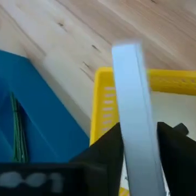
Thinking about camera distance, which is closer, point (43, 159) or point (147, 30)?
point (147, 30)

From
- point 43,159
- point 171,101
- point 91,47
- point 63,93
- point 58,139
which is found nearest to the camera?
point 171,101

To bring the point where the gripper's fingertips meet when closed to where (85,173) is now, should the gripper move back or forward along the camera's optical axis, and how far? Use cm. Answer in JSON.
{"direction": "back", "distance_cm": 7.0}

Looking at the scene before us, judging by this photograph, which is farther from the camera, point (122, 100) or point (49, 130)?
point (49, 130)

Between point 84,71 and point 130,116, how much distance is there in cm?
17.9

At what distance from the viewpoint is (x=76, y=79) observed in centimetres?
26.1

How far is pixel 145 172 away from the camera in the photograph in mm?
77

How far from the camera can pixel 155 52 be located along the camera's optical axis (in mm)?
188

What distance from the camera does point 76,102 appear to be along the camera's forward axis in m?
0.26

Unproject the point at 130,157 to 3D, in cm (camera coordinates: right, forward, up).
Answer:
(1.5, 7.9, -2.7)

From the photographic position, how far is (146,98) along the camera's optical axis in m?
0.08

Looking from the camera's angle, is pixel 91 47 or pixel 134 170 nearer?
pixel 134 170

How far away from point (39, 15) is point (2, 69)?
114mm

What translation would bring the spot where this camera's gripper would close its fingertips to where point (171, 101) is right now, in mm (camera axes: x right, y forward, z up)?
(49, 69, 17)

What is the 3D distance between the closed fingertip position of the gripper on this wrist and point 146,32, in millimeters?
131

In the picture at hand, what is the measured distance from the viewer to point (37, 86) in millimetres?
277

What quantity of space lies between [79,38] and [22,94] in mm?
105

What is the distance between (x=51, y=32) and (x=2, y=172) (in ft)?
0.92

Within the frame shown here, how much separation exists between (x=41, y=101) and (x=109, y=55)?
0.11 m

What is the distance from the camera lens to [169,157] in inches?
3.07

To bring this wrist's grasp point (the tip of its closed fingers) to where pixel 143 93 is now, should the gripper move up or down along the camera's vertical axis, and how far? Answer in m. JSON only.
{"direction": "up", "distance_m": 0.022}

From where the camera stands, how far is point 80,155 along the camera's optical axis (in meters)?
0.07

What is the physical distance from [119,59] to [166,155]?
0.05m

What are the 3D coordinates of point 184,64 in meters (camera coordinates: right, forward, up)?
(0.088, 0.170, 0.035)

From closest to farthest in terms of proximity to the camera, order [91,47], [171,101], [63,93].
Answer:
[171,101], [91,47], [63,93]

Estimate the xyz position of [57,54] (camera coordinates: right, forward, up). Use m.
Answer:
(-0.061, 0.283, 0.067)

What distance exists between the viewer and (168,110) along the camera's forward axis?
177 millimetres
